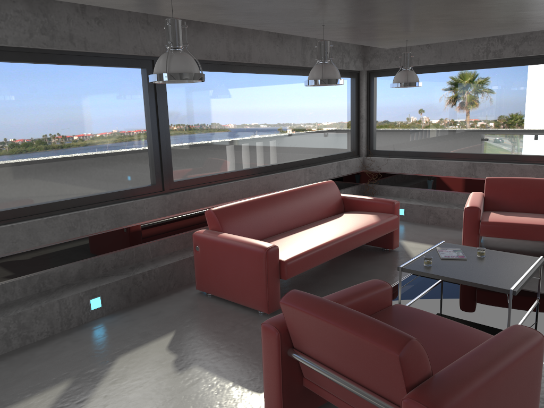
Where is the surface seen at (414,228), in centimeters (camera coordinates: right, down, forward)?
(217, 38, 719)

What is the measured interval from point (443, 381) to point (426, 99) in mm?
6373

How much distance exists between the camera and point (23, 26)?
13.0 ft

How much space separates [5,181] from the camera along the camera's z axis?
13.6ft

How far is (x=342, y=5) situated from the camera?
3.66m

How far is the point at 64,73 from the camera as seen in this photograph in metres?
4.42

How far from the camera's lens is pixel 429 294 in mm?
4705

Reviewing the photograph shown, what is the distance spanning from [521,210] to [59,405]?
18.1 ft

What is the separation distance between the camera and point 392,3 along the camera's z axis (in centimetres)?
368

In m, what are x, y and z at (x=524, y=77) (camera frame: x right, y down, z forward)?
(3.59, -1.79, 6.69)

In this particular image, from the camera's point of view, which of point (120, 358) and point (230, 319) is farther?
point (230, 319)

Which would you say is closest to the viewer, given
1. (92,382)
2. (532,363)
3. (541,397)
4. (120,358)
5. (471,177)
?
(532,363)

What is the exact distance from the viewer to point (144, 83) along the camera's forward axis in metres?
5.07

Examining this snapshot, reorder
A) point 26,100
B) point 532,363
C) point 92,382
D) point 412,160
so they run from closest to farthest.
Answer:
point 532,363, point 92,382, point 26,100, point 412,160

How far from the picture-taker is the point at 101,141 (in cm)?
477

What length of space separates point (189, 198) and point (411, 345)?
3.88m

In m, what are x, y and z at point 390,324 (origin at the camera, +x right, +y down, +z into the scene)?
(0.75, 0.76, 2.96)

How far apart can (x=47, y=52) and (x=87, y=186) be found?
1286 mm

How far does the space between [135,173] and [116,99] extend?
80 centimetres

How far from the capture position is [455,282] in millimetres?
3949

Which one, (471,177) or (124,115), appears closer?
(124,115)

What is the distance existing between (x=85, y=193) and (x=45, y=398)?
210 centimetres

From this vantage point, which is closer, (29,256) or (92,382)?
(92,382)
